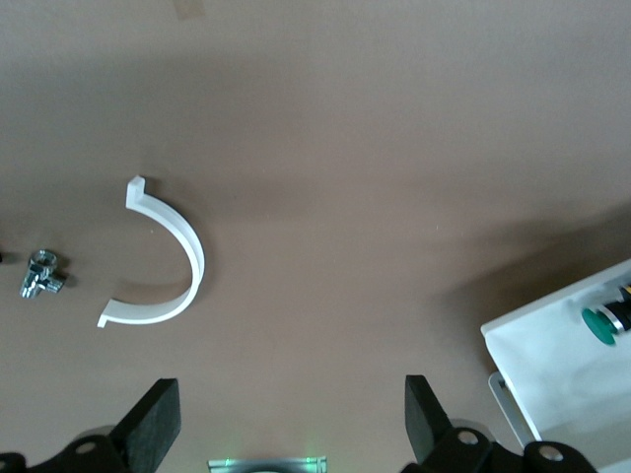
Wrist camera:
* **estimated depth of the small metal fitting seen at <40, 274>:** 0.413m.
* **line length the small metal fitting seen at <40, 274> to the spot at pixel <129, 63>:** 0.252m.
* **farthest of the spot at pixel <208, 36> and the spot at pixel <64, 199>:** The spot at pixel <64, 199>.
* **estimated 3D distance, the spot at pixel <64, 199> to the spot at pixel <38, 319>:** 0.179m.
* **the spot at pixel <471, 185> camera range:** 0.390m.
* **the spot at pixel <243, 141> distance to camera:** 0.361m.
* **the spot at pixel <38, 319> distance to camera:** 0.462m.
* **lens-to-spot at pixel <129, 63> distance:** 0.325m.
